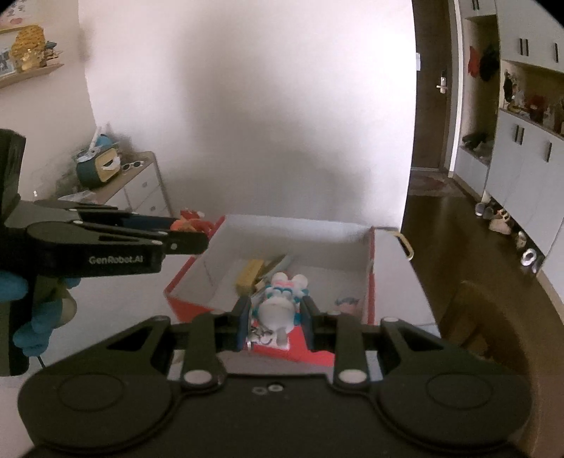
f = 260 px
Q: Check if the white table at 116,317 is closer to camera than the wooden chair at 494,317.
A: no
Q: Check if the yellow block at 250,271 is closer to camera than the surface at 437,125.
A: yes
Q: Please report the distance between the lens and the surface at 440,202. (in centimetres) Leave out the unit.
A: 202.0
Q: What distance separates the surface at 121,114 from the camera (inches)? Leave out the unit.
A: 41.2
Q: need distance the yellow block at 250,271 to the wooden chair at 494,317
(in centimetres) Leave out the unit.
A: 44.4
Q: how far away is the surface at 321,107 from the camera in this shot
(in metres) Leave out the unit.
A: 0.997
